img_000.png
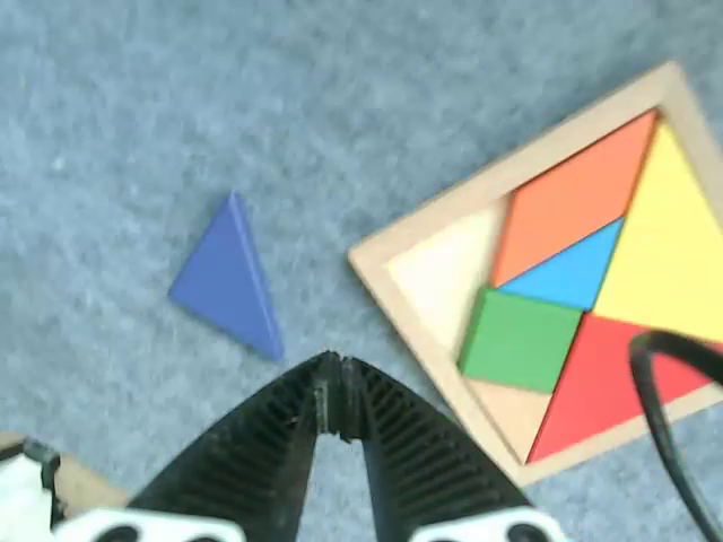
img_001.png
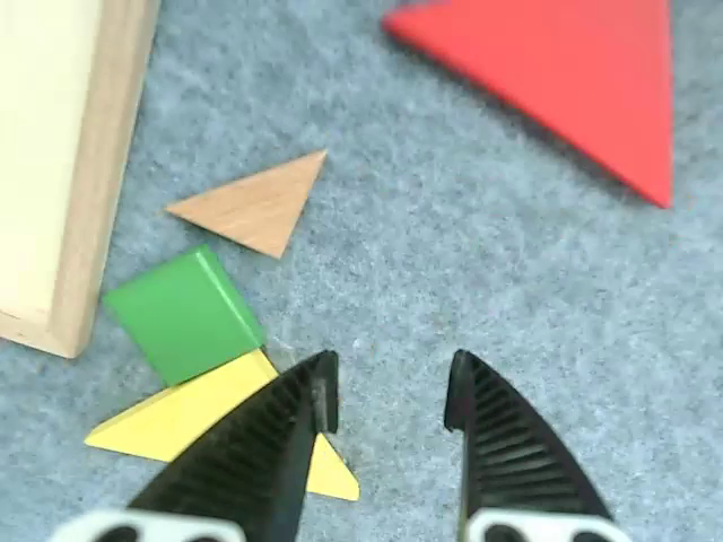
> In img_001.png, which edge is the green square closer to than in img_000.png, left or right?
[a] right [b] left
[b] left
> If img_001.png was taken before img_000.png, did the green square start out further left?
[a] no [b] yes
[b] yes
